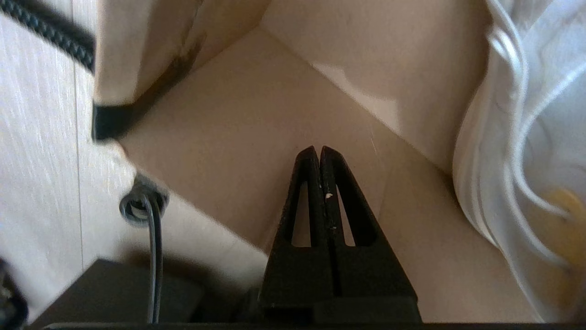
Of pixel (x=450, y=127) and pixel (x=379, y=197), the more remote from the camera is pixel (x=450, y=127).
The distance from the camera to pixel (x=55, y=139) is 34 centimetres.
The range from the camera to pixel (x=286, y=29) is 21 centimetres.
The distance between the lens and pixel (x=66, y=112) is 30 centimetres.
